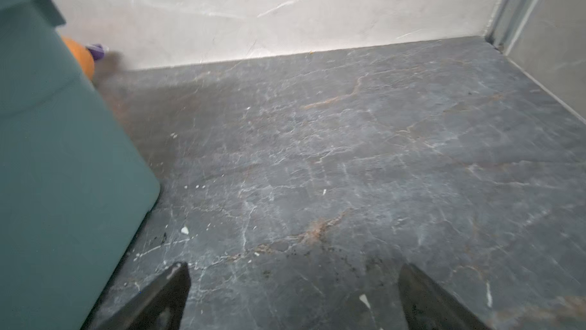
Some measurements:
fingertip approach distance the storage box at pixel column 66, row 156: 2.6 in.
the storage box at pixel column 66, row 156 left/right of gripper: Left.
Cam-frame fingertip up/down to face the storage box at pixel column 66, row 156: Up.
